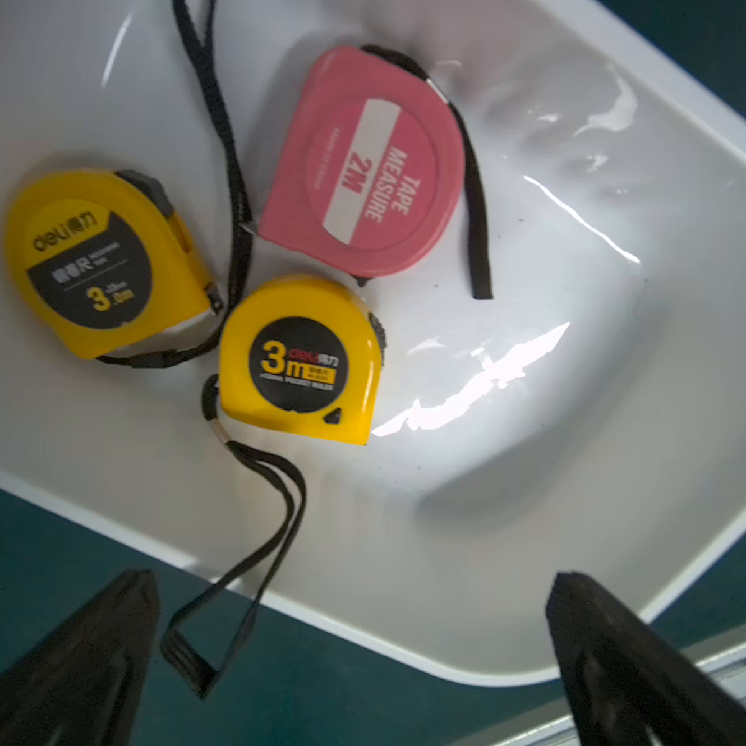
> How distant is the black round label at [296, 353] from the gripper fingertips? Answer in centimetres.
7.4
